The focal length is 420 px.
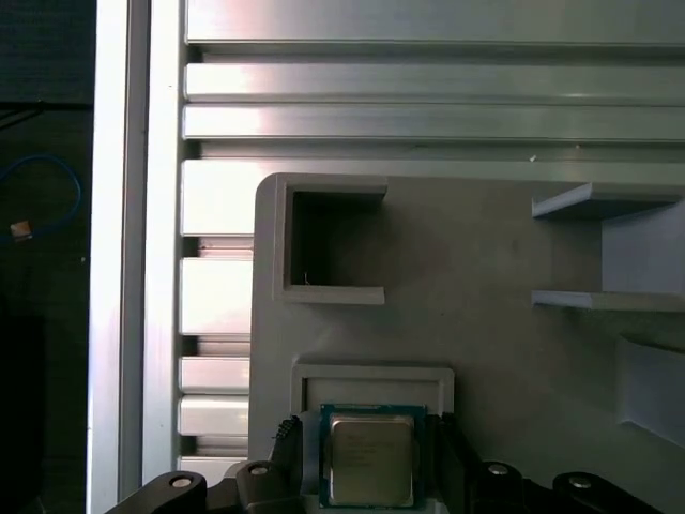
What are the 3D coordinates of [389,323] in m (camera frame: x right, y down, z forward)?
(0.018, 0.024, 0.163)

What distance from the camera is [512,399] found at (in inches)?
6.38

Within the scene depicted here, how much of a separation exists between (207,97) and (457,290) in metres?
0.128

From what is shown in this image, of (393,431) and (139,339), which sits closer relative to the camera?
(393,431)

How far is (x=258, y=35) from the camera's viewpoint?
0.173 meters

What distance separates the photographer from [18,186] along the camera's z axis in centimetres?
106.0

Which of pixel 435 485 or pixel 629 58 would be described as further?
pixel 629 58

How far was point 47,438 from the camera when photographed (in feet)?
3.360

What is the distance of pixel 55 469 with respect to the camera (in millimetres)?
1023

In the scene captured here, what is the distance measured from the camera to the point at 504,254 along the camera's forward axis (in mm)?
164

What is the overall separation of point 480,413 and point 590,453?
4.5cm

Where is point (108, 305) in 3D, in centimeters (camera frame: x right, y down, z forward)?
(-9.5, 1.8, 17.1)

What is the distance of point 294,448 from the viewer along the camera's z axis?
0.431 feet

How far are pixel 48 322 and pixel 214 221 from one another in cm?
111.1

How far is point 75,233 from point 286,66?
3.577 feet

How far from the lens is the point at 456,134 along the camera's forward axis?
17.2 cm

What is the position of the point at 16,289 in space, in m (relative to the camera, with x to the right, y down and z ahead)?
(-0.813, 0.068, 1.043)

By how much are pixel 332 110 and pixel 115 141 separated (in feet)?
0.296

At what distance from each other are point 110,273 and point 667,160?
9.15 inches

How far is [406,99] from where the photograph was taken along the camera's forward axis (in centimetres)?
17.3
